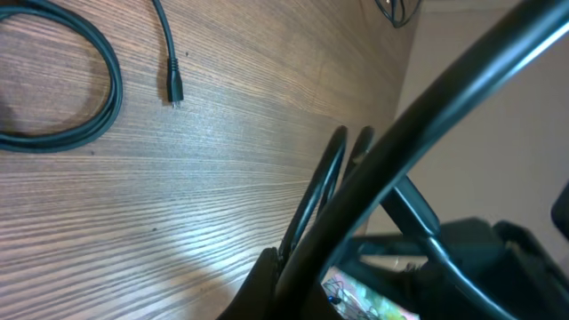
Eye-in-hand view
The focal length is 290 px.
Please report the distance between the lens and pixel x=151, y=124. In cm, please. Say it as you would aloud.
Twenty-six centimetres

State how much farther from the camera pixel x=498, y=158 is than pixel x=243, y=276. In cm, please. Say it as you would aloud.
Twenty-seven centimetres

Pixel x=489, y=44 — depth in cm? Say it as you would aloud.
Five centimetres

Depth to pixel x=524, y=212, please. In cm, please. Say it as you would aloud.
Sixty-eight centimetres

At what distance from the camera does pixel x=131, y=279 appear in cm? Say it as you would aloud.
Twenty-eight centimetres

